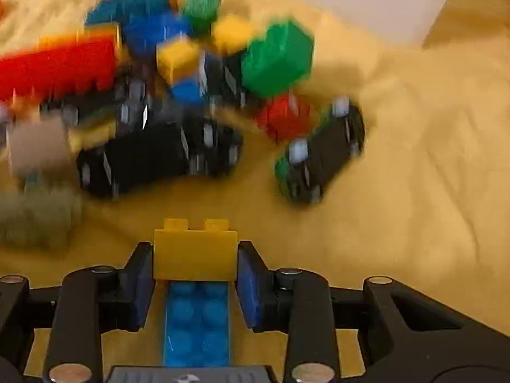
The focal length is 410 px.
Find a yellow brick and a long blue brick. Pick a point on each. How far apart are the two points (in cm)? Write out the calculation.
Yellow brick: at (195, 249), depth ≈ 13.1 cm
Long blue brick: at (197, 325), depth ≈ 12.8 cm
Difference in the image plane ≈ 2.6 cm
Depth difference = 13.1 - 12.8 = 0.3 cm
Distance = sqrt(difference in the image plane^2 + depth difference^2) = sqrt(2.6^2 + 0.3^2) = 2.6 cm
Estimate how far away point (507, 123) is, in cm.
21.1
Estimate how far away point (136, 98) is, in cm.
20.7
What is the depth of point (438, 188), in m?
0.190
